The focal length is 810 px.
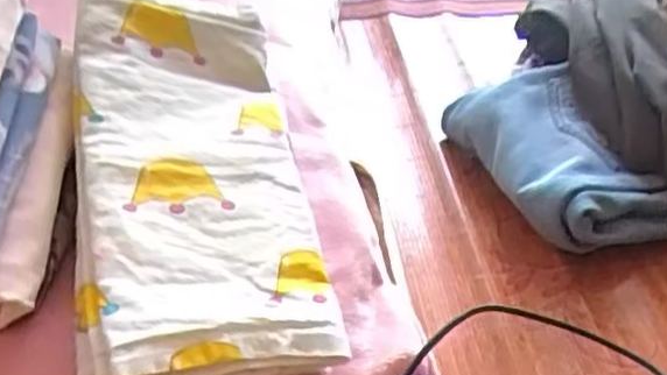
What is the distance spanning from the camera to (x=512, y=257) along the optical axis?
2.386ft

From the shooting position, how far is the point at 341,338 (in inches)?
18.02

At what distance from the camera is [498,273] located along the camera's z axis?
713mm

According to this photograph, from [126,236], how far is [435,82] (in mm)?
699

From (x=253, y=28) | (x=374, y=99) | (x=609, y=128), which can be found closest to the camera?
(x=253, y=28)

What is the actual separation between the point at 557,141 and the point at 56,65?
0.44 m

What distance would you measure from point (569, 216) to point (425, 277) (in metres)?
0.14

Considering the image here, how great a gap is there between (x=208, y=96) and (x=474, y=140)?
333 mm

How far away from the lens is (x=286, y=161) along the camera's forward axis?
0.56 meters

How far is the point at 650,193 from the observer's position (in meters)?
0.74

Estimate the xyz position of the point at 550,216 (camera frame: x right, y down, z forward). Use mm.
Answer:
(195, 25, 711)

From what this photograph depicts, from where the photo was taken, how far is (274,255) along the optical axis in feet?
1.62

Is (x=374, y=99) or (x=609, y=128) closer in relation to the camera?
(x=609, y=128)

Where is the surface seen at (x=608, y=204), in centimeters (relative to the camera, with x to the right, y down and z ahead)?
(24.2, 1.4, 69.3)

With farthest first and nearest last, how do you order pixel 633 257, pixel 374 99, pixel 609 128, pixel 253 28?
pixel 374 99
pixel 609 128
pixel 633 257
pixel 253 28

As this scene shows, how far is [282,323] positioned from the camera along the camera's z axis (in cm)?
45.2

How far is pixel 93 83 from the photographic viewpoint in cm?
56.3

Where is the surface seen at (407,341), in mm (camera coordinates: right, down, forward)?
(49, 102, 528)

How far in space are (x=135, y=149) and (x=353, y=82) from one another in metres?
0.46

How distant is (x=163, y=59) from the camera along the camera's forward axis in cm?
60.5

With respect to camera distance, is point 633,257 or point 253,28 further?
point 633,257

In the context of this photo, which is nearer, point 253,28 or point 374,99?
point 253,28

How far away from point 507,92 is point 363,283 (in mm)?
365
